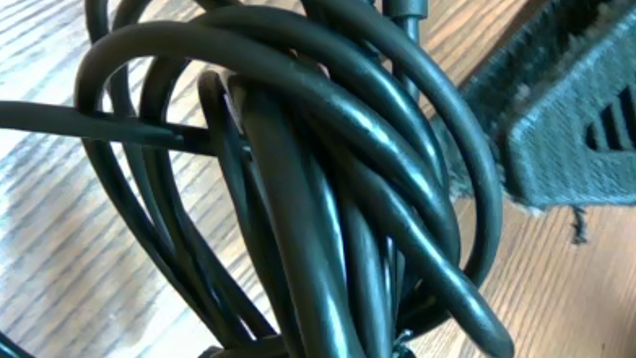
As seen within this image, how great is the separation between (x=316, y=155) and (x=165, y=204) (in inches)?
2.27

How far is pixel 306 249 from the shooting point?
6.4cm

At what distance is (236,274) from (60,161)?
95 millimetres

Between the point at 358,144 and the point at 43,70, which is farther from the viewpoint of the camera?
the point at 43,70

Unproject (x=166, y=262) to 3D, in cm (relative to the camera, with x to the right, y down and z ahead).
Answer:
(-3.4, 1.9, 12.6)

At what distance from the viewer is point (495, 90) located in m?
0.124

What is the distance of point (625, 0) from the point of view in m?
0.091

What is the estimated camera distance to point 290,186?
66 mm

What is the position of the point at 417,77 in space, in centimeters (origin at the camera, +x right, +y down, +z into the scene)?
(1.5, -1.5, 7.6)

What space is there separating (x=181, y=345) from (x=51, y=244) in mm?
73

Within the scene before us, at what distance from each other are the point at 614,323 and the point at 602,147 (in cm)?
44.2

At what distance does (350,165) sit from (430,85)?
0.063ft

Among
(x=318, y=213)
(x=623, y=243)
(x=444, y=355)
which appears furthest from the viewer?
(x=623, y=243)

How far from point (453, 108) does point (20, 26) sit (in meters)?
0.226

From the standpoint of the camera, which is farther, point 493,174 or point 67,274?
point 67,274

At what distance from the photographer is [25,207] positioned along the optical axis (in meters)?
0.234

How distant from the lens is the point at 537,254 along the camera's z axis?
40.6cm

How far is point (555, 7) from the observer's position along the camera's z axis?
0.129 metres

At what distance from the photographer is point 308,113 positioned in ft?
0.225

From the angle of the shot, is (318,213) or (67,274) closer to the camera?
(318,213)

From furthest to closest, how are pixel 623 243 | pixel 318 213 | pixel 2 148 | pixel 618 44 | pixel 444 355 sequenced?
pixel 623 243 > pixel 444 355 > pixel 2 148 > pixel 618 44 > pixel 318 213

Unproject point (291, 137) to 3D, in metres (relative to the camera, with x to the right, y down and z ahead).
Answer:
(-0.003, -0.005, 0.069)

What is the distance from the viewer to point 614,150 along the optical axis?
91mm
